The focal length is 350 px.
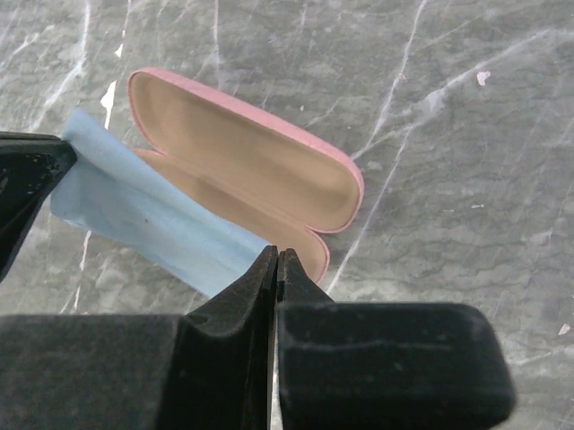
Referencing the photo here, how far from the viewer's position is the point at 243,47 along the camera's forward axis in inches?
9.83

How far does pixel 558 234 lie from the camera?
0.673 ft

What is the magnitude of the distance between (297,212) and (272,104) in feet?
0.258

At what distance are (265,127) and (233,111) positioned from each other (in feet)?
0.066

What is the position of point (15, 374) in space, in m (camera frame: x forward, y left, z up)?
(0.033, 0.026, -0.015)

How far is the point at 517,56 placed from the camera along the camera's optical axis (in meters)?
0.217

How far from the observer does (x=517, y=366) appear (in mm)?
203

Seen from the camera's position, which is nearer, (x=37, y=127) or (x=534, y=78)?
(x=534, y=78)

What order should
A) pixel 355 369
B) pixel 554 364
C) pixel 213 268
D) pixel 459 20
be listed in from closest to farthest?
pixel 355 369 → pixel 213 268 → pixel 554 364 → pixel 459 20

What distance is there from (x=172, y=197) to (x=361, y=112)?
133 mm

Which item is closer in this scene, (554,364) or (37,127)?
(554,364)

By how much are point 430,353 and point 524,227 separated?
0.212 metres

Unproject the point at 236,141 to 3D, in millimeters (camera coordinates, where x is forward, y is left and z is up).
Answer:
(224, 36, 45)

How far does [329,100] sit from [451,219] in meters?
0.109

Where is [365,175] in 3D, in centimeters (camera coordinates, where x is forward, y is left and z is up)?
(22.8, -4.6, 2.4)

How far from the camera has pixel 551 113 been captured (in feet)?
0.694

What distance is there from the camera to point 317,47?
240 millimetres

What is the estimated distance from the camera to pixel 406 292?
0.217 metres

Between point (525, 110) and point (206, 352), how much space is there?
0.793ft

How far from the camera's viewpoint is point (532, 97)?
21.4cm

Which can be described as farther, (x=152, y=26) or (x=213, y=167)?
(x=152, y=26)

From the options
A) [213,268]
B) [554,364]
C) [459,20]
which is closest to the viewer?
[213,268]

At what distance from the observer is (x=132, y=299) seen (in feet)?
0.814
